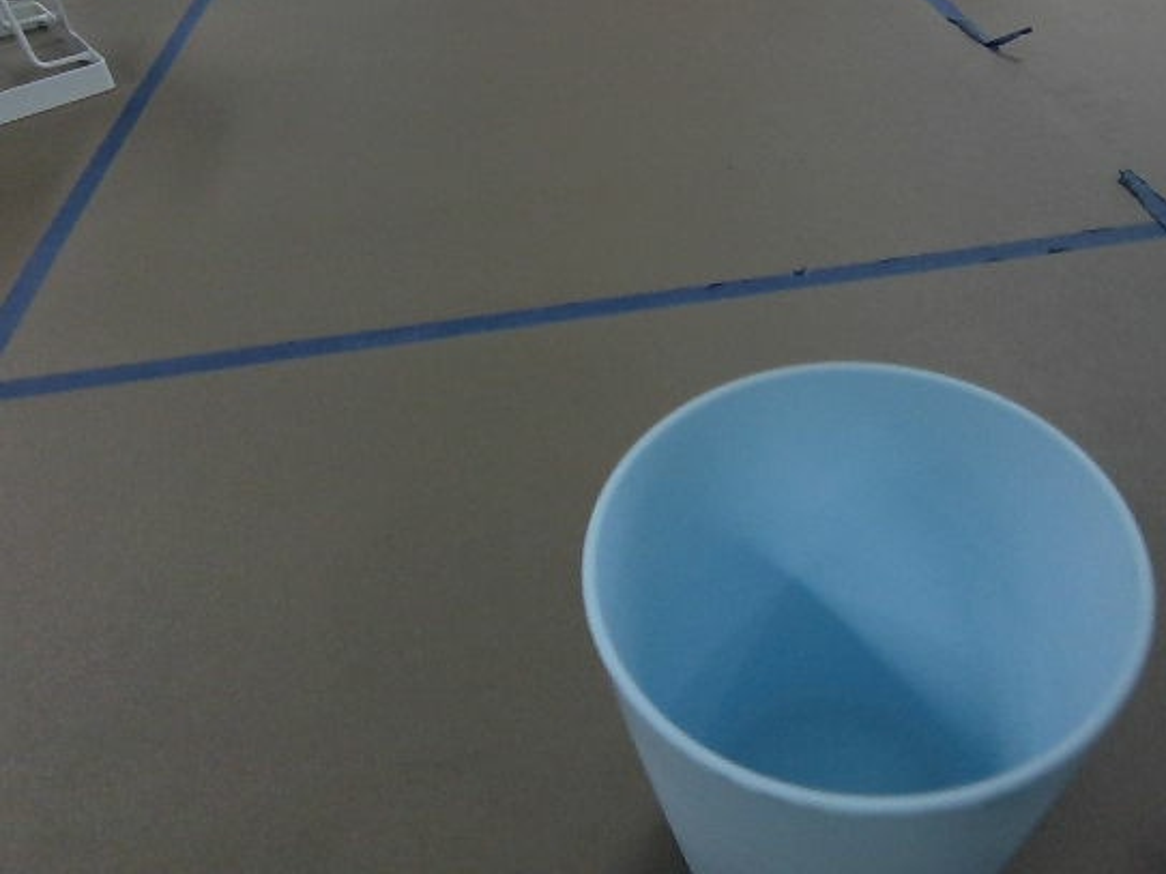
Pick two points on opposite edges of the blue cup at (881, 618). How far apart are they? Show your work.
Real span ~ 7.3 cm
Endpoints: (587, 618), (1154, 618)
Apparent span = 1154 - 587 = 567 px
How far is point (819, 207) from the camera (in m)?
0.37
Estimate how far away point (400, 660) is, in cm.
22.5
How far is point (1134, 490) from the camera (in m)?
0.25
